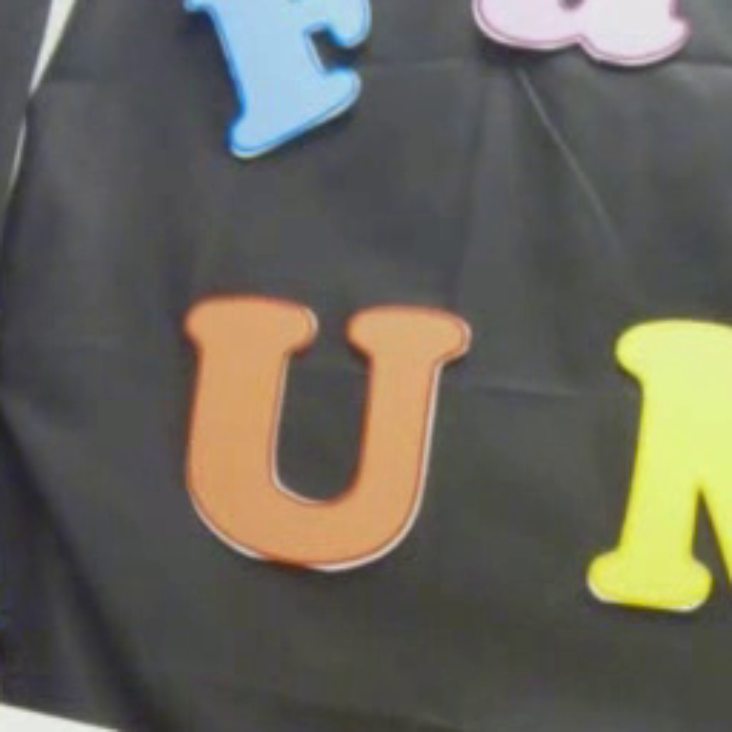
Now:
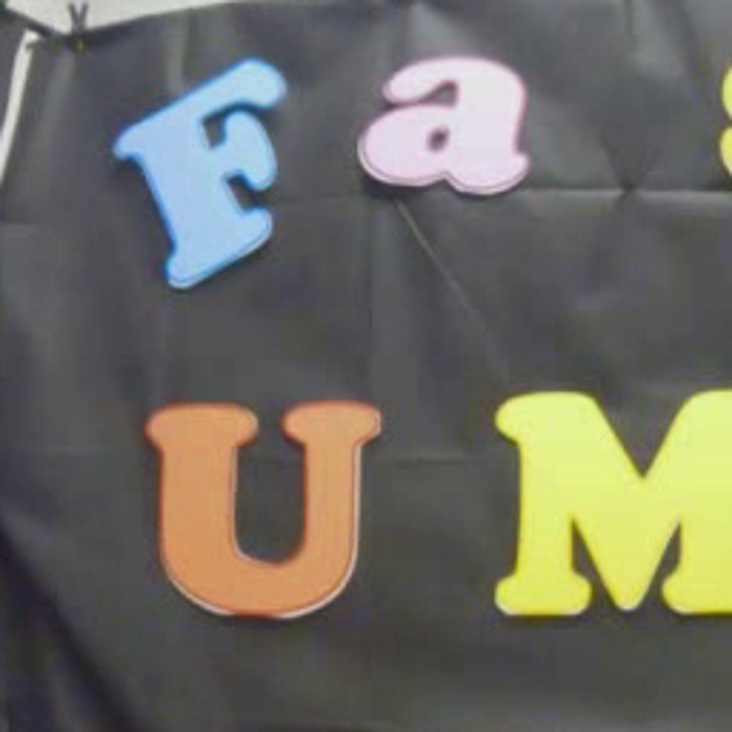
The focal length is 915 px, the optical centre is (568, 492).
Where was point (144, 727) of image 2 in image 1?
[149, 683]
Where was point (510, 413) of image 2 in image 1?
[635, 342]
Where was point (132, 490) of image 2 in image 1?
[162, 393]
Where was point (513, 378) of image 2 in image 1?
[644, 299]
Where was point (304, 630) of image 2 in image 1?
[349, 589]
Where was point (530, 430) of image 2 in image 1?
[658, 367]
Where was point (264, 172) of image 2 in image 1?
[356, 27]
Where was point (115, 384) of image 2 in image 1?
[157, 268]
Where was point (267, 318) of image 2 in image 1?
[342, 199]
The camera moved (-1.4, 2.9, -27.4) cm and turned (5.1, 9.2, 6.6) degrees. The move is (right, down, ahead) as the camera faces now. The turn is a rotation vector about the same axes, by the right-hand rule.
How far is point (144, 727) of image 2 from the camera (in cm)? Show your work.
In image 1: (149, 683)
Lens distortion: too large to triangulate
Depth by eye ≈ 110.6 cm
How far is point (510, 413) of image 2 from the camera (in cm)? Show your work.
In image 1: (635, 342)
Lens distortion: too large to triangulate
Depth by eye ≈ 114.2 cm
